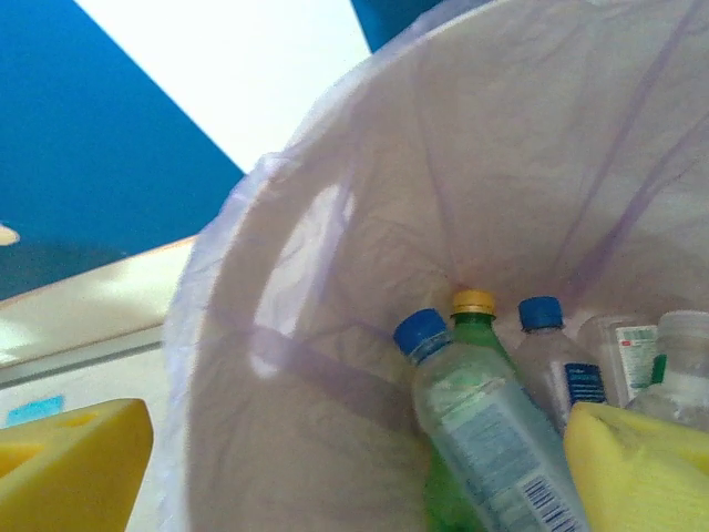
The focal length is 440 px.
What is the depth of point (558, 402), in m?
0.295
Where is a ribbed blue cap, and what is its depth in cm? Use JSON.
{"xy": [540, 313], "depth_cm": 32.9}
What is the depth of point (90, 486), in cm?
7.5
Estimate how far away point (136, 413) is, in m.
0.089
